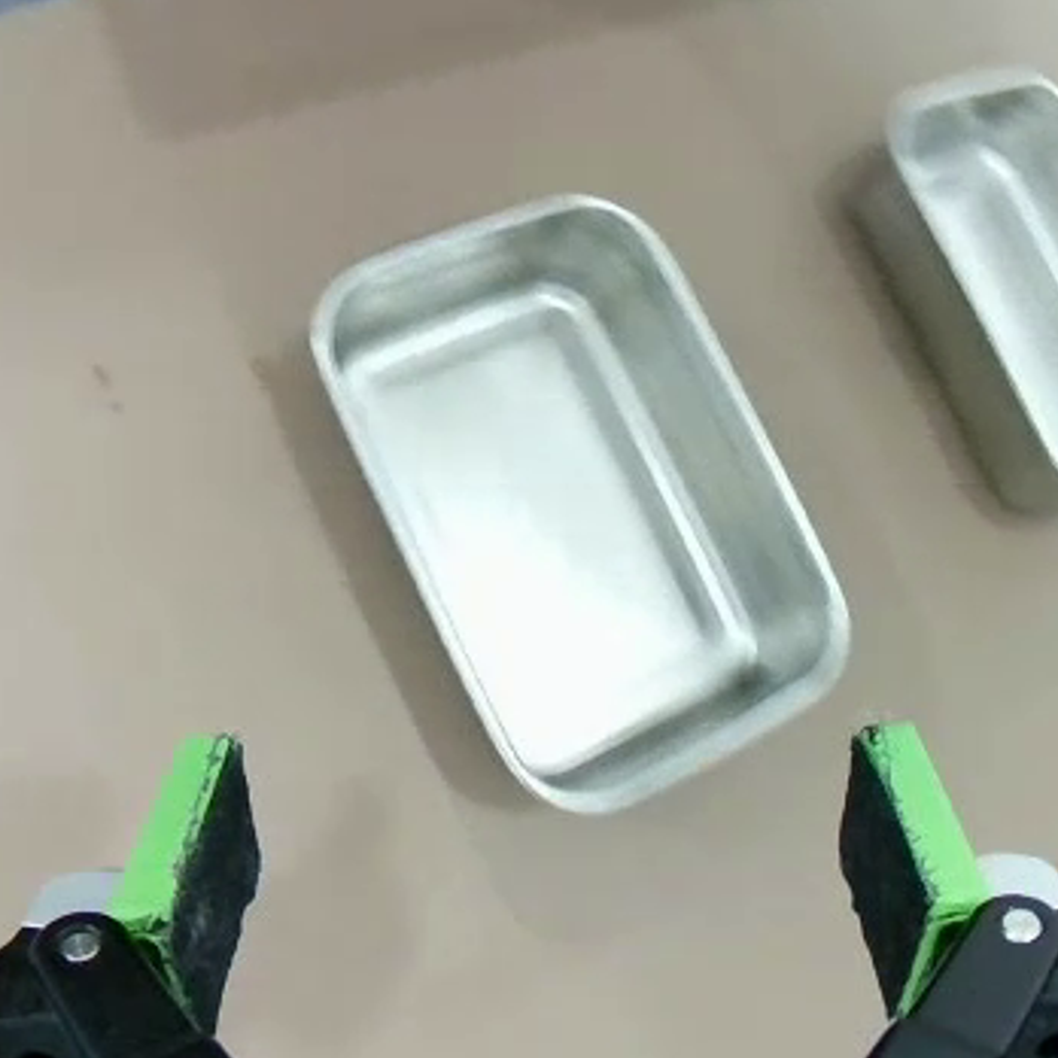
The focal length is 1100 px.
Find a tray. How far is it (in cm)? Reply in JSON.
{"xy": [606, 539], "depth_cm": 31.9}
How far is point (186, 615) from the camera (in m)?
0.294
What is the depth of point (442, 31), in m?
0.342
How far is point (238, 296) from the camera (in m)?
0.313
